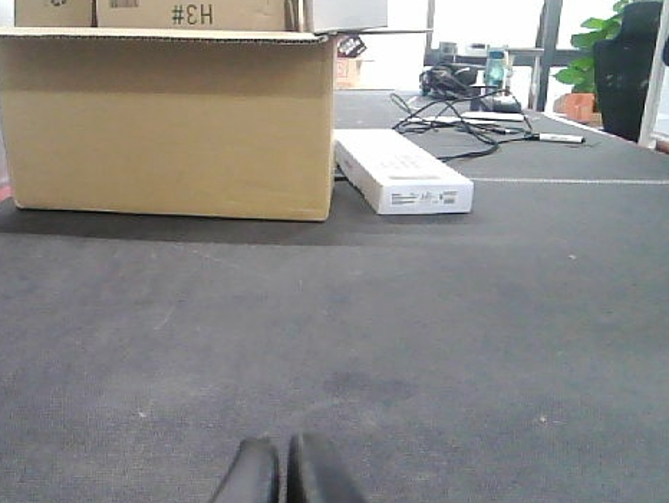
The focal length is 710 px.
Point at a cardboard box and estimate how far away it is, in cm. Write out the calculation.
Location: (128, 121)
Opposite edges: (2, 120), (330, 126)
Size in pixels = √((330 - 2)² + (126 - 120)²) = 328 px
Real size ≈ 44.9 cm
Distance from the camera = focal length × real size / size in pixels = 710 × 44.9 / 328 = 97.2 cm
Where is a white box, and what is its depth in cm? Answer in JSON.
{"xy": [396, 176], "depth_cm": 107.1}
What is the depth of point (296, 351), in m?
0.597
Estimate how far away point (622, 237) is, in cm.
93.3
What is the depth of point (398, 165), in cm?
114.0
